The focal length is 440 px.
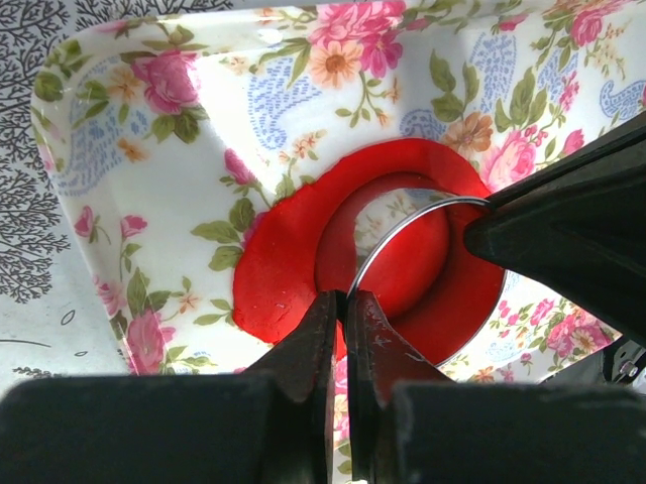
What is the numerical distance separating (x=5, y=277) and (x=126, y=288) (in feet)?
0.102

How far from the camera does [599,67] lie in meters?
0.181

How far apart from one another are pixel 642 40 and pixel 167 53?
20.3cm

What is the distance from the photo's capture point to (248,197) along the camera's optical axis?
14.2 centimetres

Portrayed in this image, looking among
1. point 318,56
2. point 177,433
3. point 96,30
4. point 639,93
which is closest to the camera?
point 177,433

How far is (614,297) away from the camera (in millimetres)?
122

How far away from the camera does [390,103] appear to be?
5.79 inches

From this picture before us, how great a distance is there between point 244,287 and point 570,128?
0.524 feet

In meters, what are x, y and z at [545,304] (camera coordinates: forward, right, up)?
(0.248, 0.132, -0.037)

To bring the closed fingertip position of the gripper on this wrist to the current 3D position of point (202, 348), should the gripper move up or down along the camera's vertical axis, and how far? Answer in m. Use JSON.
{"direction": "down", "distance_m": 0.018}

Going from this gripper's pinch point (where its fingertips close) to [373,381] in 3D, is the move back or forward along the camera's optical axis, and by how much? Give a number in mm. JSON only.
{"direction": "back", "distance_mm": 78}

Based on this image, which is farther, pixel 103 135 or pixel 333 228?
pixel 333 228

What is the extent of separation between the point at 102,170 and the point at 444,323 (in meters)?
0.130

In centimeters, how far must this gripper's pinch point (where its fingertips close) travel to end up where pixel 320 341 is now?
5.5

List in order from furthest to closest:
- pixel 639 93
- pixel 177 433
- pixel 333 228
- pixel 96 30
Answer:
pixel 639 93
pixel 333 228
pixel 96 30
pixel 177 433

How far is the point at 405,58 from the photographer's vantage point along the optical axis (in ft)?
0.467

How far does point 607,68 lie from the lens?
183 mm

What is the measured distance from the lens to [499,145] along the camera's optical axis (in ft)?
0.576

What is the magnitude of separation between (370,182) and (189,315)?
7.8 cm

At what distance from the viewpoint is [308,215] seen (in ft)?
0.498

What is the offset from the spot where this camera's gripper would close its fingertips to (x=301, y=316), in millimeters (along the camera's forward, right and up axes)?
(21, -17, -9)

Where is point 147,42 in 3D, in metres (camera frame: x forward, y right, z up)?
(0.105, -0.041, 0.047)

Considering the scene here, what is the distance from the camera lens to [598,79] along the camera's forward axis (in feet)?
0.602

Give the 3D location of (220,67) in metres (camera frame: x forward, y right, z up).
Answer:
(0.122, -0.028, 0.048)

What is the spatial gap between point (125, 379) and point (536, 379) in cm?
28.5

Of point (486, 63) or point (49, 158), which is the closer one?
point (49, 158)

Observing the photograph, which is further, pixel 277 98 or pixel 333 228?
pixel 333 228
